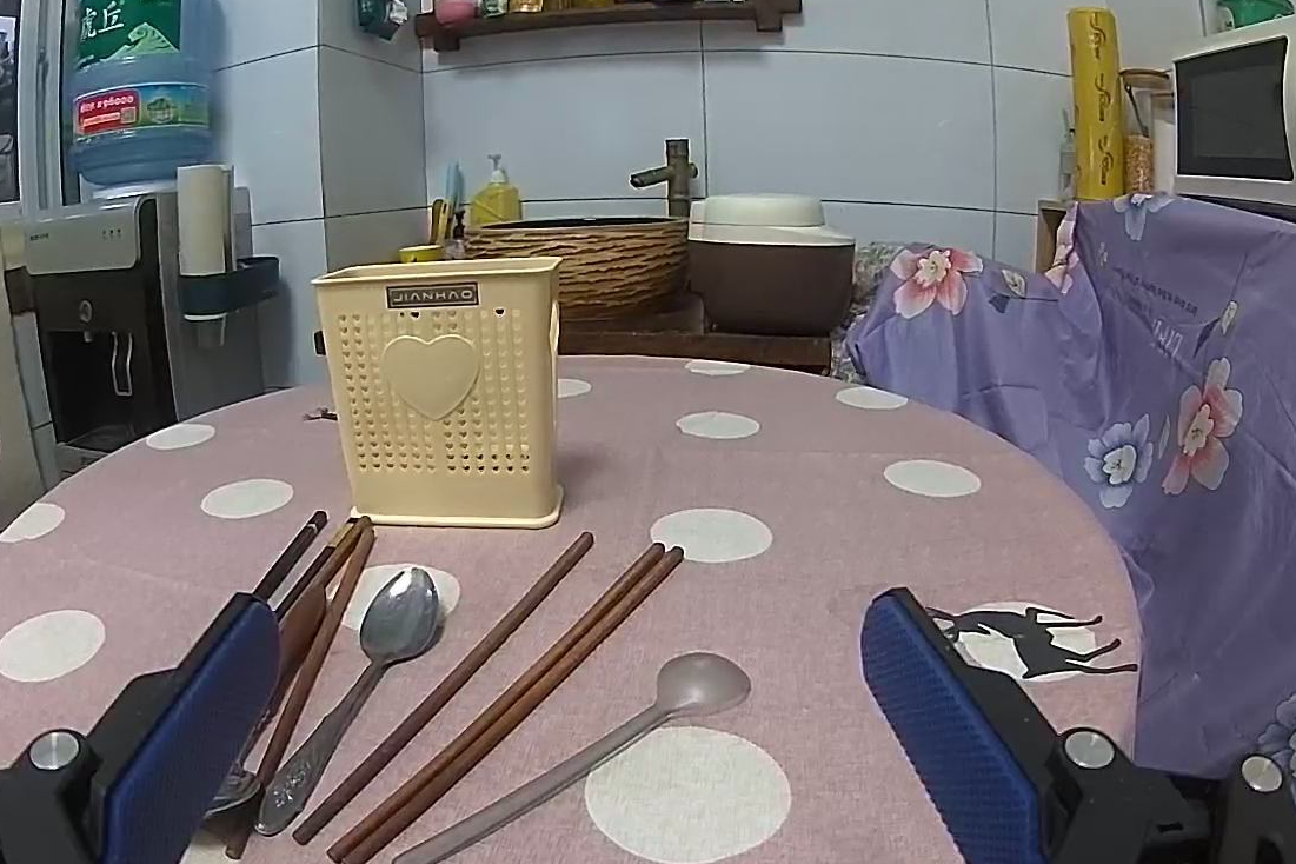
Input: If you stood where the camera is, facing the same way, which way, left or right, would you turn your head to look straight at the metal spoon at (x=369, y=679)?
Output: left
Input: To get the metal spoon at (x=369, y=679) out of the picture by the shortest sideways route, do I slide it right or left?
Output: left
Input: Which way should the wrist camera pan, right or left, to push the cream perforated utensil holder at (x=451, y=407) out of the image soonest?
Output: right
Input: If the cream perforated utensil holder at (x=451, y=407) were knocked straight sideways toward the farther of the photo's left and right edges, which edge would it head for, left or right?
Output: right
